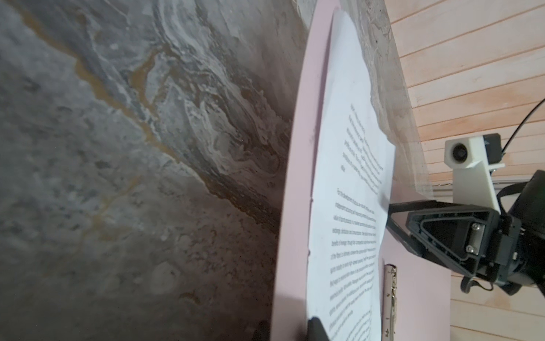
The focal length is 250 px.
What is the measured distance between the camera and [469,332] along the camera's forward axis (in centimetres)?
63.7

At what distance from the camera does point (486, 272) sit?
21.7 centimetres

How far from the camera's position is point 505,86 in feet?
1.52

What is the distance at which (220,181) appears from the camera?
4.28 inches

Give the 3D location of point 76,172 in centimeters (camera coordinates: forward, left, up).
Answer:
(7.2, 5.3, -0.1)

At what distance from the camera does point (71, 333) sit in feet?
0.22

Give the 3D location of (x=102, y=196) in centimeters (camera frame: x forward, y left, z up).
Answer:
(7.5, 4.9, -0.7)

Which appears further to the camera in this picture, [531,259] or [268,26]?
[531,259]

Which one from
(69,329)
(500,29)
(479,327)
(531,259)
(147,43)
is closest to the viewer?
(69,329)

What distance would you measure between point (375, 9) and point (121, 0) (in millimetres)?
321

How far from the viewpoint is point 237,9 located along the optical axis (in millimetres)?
125

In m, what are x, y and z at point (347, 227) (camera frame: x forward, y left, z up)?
(0.158, -0.050, -0.035)

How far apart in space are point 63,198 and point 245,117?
0.247ft

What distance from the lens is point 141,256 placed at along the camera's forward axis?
82mm

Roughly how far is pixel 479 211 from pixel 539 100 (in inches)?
17.92

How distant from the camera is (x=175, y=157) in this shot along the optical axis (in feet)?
0.31

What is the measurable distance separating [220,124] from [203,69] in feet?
0.07

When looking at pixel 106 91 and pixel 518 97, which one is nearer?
pixel 106 91

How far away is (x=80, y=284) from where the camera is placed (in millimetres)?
69

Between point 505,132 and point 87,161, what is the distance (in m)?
0.78

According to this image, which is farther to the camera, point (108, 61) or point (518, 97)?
point (518, 97)

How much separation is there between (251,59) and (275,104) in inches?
0.98

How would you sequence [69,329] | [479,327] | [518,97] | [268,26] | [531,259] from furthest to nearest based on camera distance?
1. [479,327]
2. [518,97]
3. [531,259]
4. [268,26]
5. [69,329]
